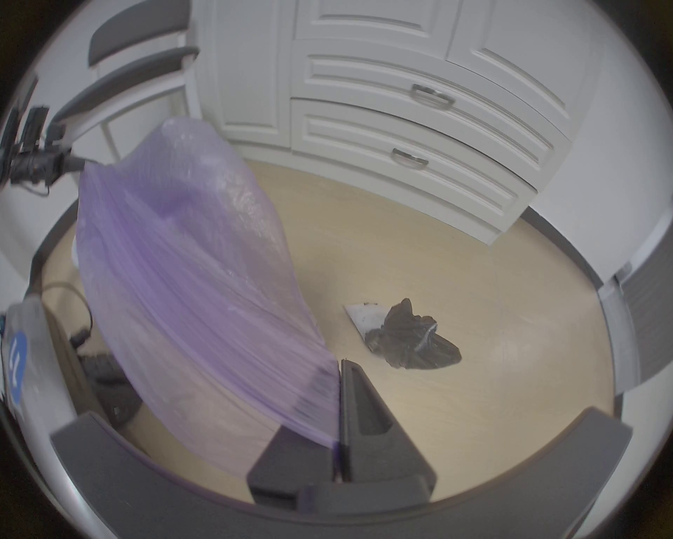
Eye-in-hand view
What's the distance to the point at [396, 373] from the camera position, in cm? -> approx. 29.0 centimetres
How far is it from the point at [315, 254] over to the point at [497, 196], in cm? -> approx. 56.0 centimetres
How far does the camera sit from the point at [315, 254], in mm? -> approx. 417 millimetres
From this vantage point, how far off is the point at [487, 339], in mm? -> approx. 347 millimetres
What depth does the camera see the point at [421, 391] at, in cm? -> approx. 27.5 centimetres
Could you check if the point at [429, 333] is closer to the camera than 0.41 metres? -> yes
